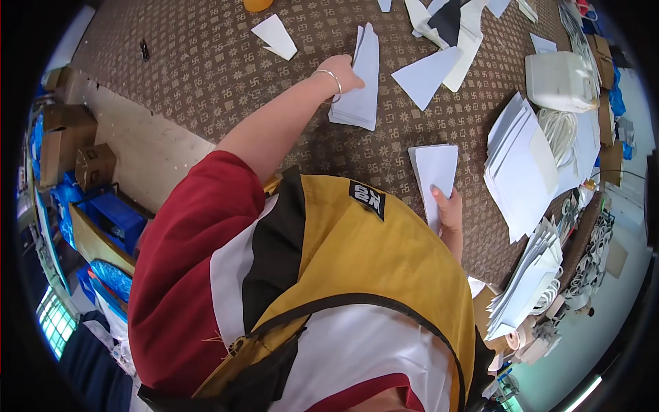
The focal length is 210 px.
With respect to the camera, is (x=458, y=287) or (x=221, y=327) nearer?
(x=221, y=327)

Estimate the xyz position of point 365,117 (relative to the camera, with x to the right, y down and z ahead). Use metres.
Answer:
(0.053, -0.175, 0.410)

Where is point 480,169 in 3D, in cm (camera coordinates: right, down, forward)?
(39.5, -9.1, 49.2)

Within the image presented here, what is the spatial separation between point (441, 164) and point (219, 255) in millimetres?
446

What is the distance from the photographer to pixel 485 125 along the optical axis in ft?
1.495

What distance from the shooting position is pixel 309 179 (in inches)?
8.65

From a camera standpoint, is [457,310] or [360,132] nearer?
[457,310]

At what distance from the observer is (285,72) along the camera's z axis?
14.80 inches

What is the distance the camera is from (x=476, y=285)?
1446mm

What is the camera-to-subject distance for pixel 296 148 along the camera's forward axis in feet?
1.428

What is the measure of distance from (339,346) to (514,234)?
799 millimetres

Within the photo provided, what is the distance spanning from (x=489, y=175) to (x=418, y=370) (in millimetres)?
503

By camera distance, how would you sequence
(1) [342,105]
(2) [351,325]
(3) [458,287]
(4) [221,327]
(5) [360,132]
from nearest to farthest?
(4) [221,327] < (2) [351,325] < (3) [458,287] < (1) [342,105] < (5) [360,132]

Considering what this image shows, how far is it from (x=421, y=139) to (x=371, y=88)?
6.55 inches

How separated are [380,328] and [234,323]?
113mm

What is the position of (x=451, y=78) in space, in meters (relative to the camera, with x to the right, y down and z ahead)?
(0.281, -0.310, 0.410)

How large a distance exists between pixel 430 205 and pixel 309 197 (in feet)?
1.139

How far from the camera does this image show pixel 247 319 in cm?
10.3

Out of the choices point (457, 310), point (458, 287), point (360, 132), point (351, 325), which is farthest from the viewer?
point (360, 132)

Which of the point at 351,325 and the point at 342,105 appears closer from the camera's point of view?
the point at 351,325

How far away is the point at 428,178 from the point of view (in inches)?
17.07

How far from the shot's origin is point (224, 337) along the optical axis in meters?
0.089

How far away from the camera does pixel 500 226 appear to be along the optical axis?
574 mm
